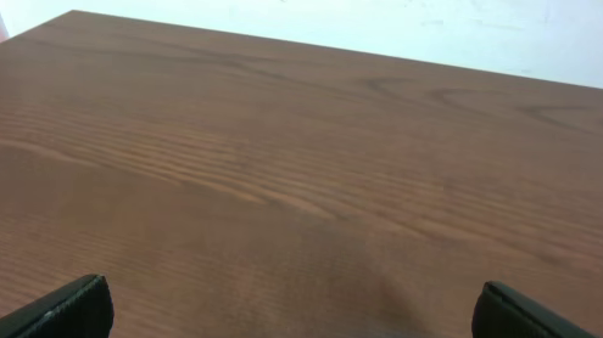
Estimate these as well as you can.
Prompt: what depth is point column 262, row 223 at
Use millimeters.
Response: About 319 millimeters.

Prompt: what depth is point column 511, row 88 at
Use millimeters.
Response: About 540 millimeters.

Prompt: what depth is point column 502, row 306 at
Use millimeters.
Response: About 86 millimeters.

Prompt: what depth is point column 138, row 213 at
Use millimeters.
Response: About 318 millimeters.

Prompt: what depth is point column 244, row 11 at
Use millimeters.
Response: About 623 millimeters.

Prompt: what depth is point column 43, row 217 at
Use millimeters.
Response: About 307 millimeters.

